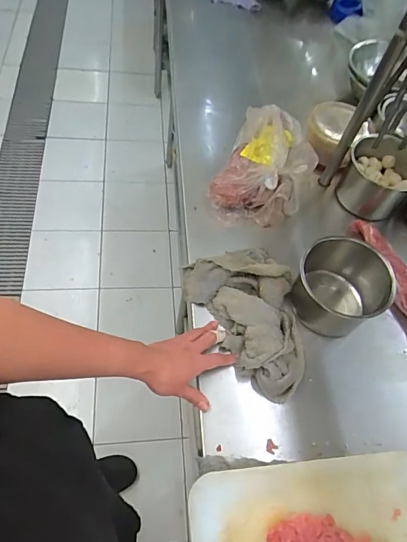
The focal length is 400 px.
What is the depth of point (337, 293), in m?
0.64
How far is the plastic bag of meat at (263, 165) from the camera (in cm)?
89.4
